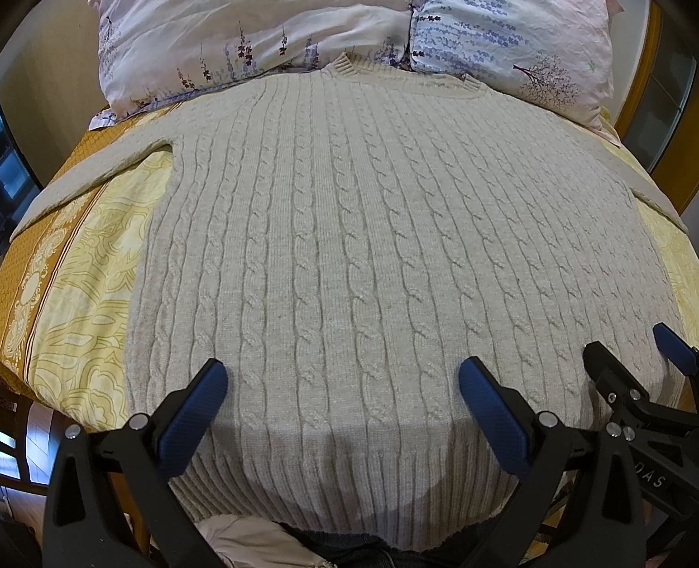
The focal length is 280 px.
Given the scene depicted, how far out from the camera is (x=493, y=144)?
20.7 cm

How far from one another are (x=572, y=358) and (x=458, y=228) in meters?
0.10

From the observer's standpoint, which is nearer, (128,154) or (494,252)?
(494,252)

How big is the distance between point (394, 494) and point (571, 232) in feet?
0.66

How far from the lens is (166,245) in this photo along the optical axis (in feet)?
0.44

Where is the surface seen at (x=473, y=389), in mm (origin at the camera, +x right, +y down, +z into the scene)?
(47, 40, 93)

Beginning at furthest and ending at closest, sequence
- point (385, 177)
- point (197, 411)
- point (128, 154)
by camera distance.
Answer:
point (128, 154) → point (385, 177) → point (197, 411)

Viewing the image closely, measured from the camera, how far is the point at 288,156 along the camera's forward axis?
18.2 centimetres

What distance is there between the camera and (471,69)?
284 millimetres

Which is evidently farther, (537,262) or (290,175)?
(290,175)

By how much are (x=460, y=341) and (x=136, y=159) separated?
310 millimetres

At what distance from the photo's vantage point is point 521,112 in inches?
10.70

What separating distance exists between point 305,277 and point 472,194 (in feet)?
0.40

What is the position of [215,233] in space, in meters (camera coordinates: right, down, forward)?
(-0.075, -0.028, 0.142)

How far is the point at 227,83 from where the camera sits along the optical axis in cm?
30.6

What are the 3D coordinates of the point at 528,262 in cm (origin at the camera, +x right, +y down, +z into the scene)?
(10.5, -1.3, 13.9)

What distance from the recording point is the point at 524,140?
0.739ft

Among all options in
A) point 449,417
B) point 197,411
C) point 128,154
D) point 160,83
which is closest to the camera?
point 197,411

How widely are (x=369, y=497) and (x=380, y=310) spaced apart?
0.08 m

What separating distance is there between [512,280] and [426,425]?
0.09 m

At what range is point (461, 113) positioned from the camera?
0.797 ft

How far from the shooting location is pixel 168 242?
0.14 meters

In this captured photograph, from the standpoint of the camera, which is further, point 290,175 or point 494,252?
point 290,175
